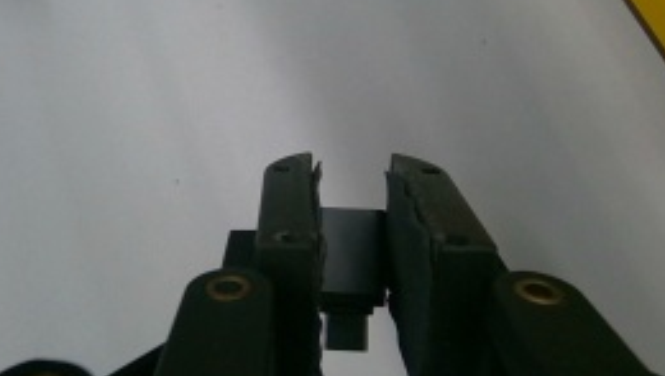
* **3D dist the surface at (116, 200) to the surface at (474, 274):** 16.2 centimetres
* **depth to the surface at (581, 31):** 21.6 centimetres
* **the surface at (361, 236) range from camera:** 10.6 centimetres
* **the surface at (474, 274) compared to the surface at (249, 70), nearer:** the surface at (474, 274)
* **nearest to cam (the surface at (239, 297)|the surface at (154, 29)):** the surface at (239, 297)
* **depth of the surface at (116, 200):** 20.3 centimetres
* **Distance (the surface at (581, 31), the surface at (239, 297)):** 19.7 centimetres
